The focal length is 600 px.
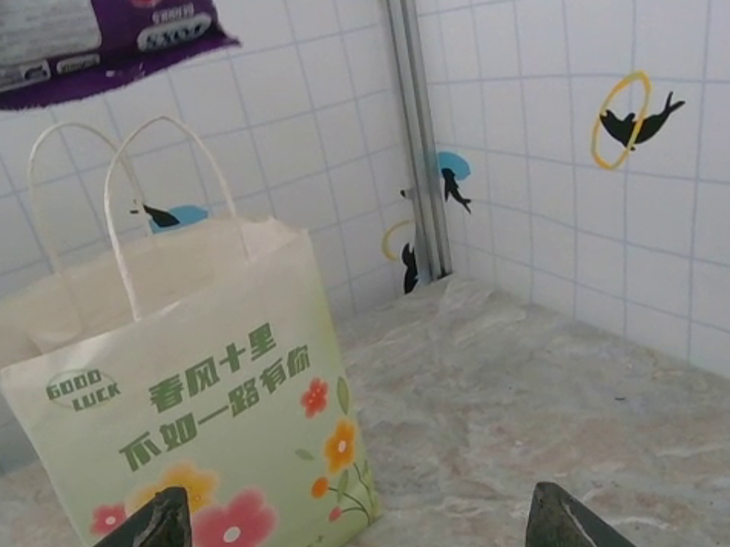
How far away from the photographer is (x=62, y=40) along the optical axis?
0.297 meters

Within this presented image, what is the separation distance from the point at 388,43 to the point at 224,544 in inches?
27.27

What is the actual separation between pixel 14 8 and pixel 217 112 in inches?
18.79

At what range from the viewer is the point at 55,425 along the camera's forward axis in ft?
1.011

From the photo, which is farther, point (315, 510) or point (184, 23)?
point (315, 510)

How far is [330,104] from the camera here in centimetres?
83.1

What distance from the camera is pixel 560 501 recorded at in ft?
0.269

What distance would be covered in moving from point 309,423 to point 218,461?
0.233 ft

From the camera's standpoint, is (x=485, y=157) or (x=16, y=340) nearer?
(x=16, y=340)

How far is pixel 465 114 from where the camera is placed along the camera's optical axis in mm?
821

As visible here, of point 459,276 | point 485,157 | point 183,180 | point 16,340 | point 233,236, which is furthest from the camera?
point 459,276

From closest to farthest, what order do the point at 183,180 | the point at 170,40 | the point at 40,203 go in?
the point at 170,40
the point at 40,203
the point at 183,180

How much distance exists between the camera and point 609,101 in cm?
62.6

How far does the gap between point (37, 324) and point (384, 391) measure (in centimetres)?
38.0

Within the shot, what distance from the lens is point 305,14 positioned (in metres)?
0.780

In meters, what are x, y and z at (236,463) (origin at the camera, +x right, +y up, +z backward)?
(-0.082, -0.122, -0.376)

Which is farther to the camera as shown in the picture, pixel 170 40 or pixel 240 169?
pixel 240 169

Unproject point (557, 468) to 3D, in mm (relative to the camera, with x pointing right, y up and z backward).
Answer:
(168, -170, -521)

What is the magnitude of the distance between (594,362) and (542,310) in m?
0.135

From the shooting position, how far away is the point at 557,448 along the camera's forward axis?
543 mm

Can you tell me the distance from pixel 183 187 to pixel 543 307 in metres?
0.485

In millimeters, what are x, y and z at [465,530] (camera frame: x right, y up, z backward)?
(81, -208, -476)

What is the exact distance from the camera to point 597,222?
2.278 ft
